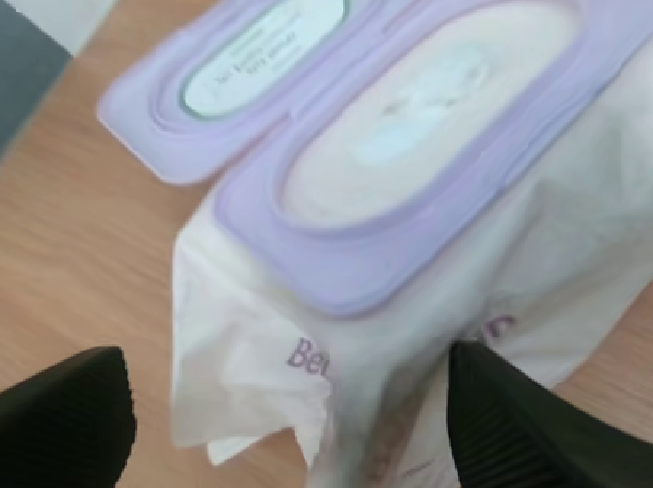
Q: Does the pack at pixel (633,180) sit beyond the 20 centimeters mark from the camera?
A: no
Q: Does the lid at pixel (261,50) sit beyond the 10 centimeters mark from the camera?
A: yes
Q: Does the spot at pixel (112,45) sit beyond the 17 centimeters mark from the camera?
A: yes
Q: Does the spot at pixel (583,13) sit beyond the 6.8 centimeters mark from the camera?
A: yes
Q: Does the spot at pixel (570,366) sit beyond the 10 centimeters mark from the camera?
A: yes
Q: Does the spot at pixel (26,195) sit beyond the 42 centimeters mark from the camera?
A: no
